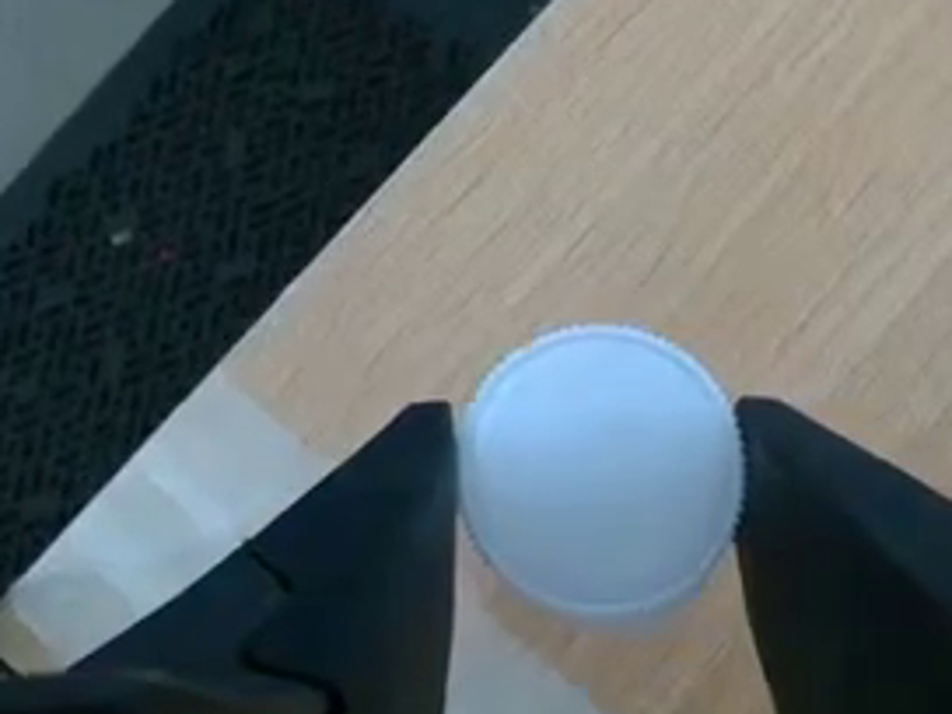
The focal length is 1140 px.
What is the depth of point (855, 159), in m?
0.171
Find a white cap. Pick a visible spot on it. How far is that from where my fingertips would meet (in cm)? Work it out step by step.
Where the fingertips would meet: at (593, 457), depth ≈ 11.0 cm
White cap: at (603, 474), depth ≈ 10.0 cm
Ahead = object depth - fingertip depth = 10.0 - 11.0 = -1.0 cm
Right of the fingertips ≈ 0.0 cm
Down from the fingertips ≈ 0.0 cm
Total distance = √(ahead² + right² + down²) = √((-1.0)² + 0.0² + 0.0²) = 1.0 cm
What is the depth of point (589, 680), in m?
0.154
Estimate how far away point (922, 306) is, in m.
0.164
